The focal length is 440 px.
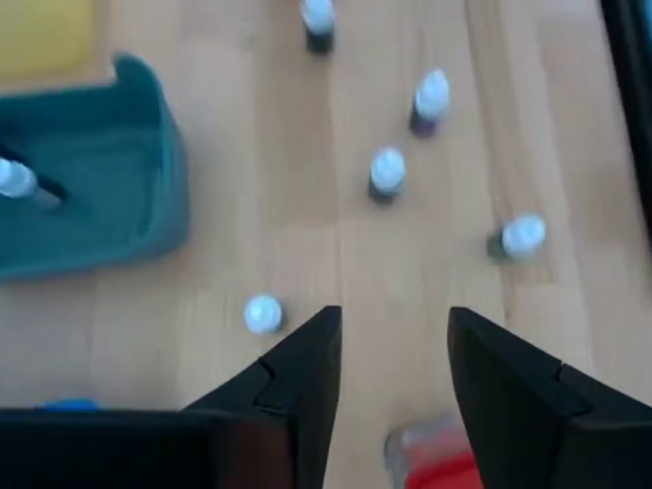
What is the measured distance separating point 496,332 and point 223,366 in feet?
0.63

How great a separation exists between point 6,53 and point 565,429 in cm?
36.6

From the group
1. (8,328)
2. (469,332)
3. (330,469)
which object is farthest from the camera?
(8,328)

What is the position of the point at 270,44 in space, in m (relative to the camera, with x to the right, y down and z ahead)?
(-0.036, -0.131, 0.290)

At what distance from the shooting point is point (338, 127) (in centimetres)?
27.6

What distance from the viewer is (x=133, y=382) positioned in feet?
0.81

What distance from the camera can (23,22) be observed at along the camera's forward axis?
0.30 m

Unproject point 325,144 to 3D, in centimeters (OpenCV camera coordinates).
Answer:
(0.0, -6.2, 27.3)

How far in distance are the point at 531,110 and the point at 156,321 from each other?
0.26 metres

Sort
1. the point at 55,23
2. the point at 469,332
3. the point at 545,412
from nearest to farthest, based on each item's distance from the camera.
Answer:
the point at 545,412, the point at 469,332, the point at 55,23

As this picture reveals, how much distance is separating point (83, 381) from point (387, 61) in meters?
0.26

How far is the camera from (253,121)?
27.8 centimetres

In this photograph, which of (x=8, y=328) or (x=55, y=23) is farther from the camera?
(x=55, y=23)

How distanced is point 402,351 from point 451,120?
0.15 m

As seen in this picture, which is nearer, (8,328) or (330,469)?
(330,469)

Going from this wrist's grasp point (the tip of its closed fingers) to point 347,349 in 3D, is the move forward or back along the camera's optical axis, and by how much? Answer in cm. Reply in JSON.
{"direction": "forward", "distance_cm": 13.8}

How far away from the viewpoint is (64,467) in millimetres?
37

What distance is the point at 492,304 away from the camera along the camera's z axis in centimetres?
24.9

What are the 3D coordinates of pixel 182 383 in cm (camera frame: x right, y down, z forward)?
(-7.9, 7.7, 24.6)

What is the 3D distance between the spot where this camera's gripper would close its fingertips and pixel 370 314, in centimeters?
14.3

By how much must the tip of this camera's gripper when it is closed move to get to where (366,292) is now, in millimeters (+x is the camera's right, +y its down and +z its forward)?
(6, 8, 144)

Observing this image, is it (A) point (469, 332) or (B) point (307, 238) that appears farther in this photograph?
(B) point (307, 238)

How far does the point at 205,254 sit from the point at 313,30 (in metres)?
0.15

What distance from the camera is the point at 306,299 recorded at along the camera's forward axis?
25.3cm

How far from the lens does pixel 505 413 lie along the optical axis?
0.07 metres

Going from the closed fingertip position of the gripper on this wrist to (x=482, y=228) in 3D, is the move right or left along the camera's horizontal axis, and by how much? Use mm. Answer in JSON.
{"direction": "right", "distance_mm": 77}

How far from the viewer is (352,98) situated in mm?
280
